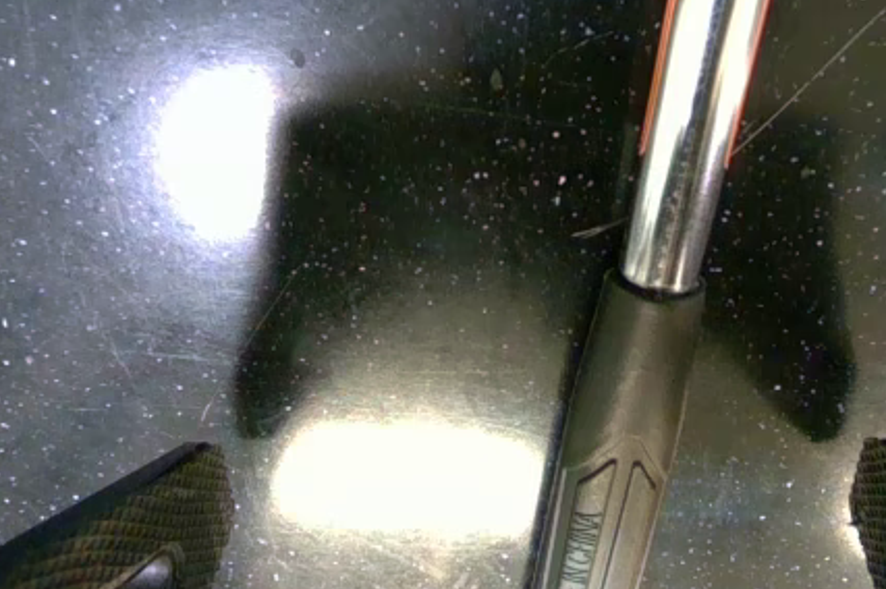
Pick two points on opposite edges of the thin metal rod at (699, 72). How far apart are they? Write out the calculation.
Physical span ≈ 1.0 cm
Edges: (656, 63), (747, 82)
Apparent span = √((747 - 656)² + (82 - 63)²) = 93 px
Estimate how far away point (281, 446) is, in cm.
10.5
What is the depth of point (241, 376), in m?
0.10
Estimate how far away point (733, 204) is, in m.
0.09
